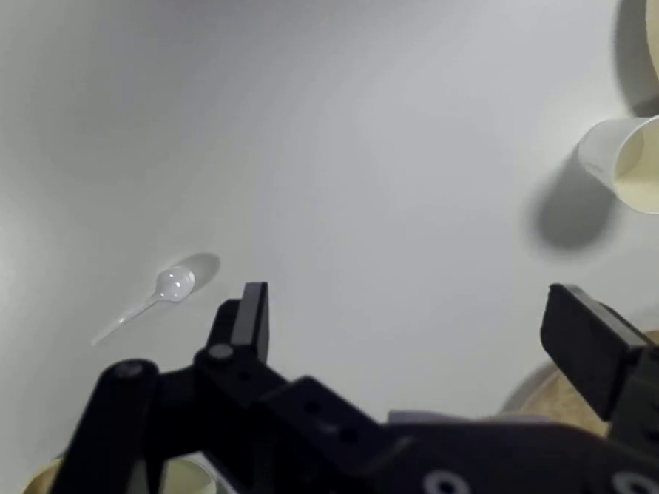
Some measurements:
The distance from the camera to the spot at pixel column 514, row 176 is 487 mm.
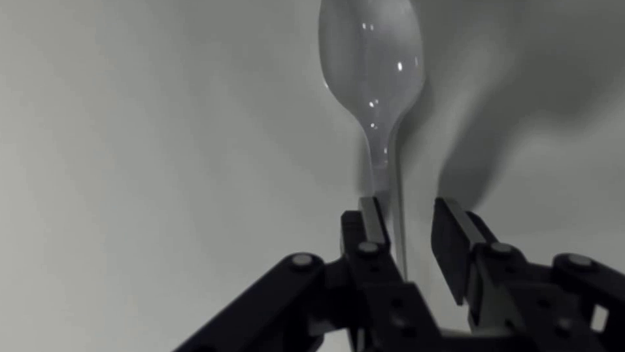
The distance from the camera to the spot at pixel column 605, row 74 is 149 mm.
